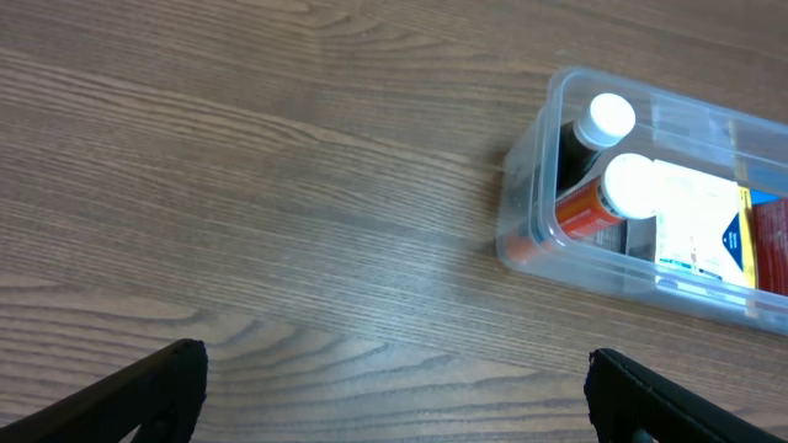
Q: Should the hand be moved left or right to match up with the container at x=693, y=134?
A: right
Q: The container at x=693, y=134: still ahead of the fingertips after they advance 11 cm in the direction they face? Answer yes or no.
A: yes
